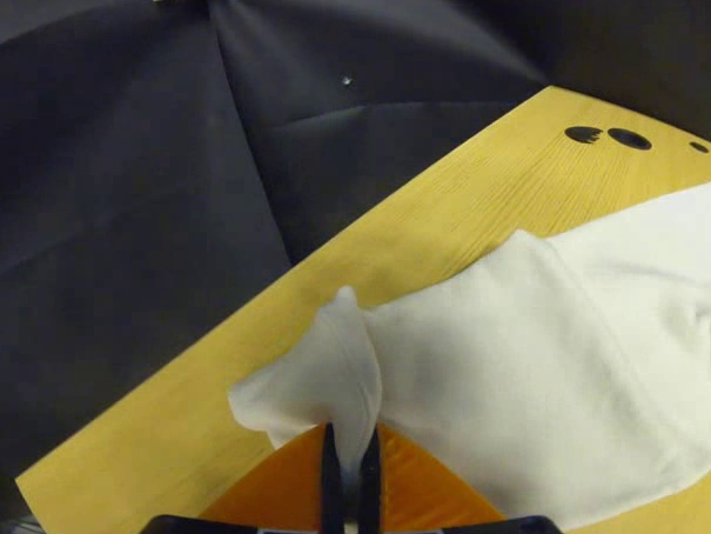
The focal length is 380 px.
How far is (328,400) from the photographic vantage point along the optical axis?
13.5 centimetres

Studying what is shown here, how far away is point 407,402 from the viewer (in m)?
0.140

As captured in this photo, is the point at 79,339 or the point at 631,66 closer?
the point at 631,66

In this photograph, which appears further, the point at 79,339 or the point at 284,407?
the point at 79,339

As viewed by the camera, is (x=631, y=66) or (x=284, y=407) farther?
(x=631, y=66)

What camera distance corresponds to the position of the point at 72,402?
34.3 centimetres

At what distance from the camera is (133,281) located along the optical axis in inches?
14.46

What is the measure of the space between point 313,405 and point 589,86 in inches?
18.12

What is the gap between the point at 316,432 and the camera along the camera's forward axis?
0.125 m

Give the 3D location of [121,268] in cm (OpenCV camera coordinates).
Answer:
(-25.6, 0.2, 35.6)

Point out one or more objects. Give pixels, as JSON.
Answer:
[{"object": "cream long-sleeved garment", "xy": [616, 331]}, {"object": "wooden table", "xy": [416, 213]}]

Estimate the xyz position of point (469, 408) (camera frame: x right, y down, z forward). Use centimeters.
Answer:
(4.5, 6.3, 13.3)

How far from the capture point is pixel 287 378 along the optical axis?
0.476 ft

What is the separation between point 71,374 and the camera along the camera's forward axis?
338mm

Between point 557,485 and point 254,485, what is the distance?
0.353ft

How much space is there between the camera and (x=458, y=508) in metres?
0.077

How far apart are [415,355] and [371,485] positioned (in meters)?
0.070

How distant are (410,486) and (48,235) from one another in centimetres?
40.1
